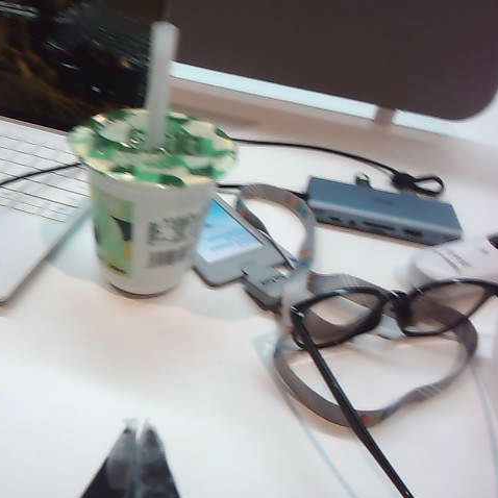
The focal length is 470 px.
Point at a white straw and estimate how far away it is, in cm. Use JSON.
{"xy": [164, 31], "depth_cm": 21.7}
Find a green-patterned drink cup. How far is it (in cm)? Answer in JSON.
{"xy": [149, 195], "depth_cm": 23.7}
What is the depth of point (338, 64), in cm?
54.6
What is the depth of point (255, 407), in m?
0.246
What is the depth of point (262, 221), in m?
0.360
